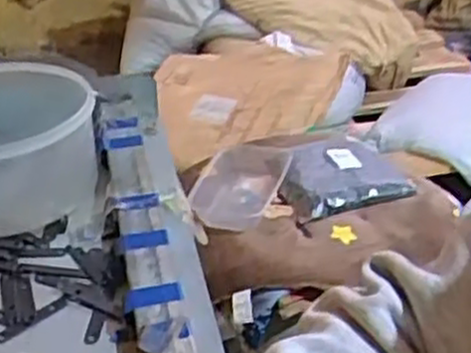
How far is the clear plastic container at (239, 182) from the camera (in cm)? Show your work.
Opposite edges: (189, 191), (278, 191)
Real size ≈ 12.5 cm
Size in the image = 278 - 189 = 89 px
Focal length ≈ 800 px
Distance from the camera = focal length * real size / size in the image = 800 * 12.5 / 89 = 112.4 cm
